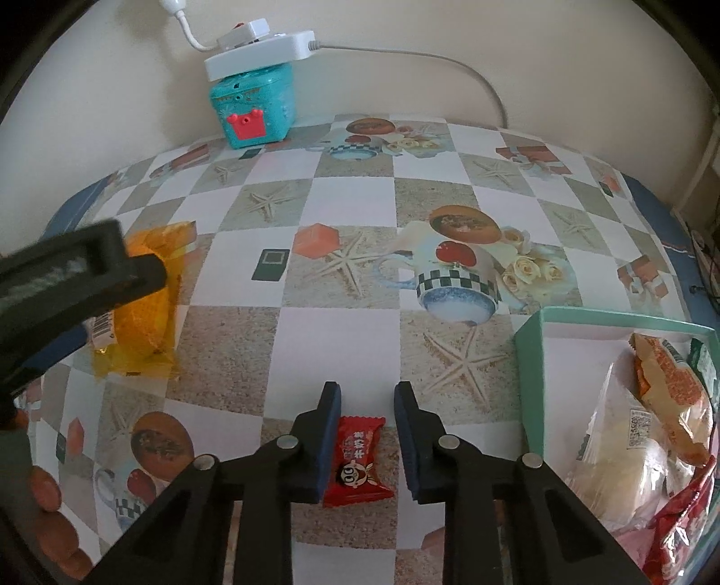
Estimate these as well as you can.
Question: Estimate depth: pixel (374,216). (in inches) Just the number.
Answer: 7.2

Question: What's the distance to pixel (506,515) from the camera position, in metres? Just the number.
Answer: 0.056

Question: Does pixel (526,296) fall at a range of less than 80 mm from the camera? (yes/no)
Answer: No

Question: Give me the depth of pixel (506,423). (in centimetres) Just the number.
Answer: 11.8

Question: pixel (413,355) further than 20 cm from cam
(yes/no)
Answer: No

